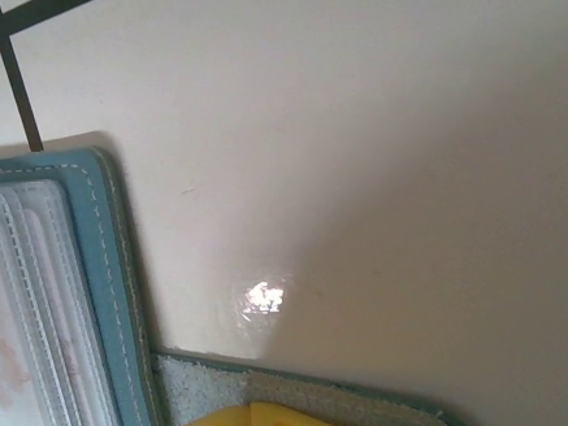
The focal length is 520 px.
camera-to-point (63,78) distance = 0.091 m
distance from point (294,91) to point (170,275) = 0.041 m
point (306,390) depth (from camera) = 0.086 m
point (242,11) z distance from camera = 0.074 m
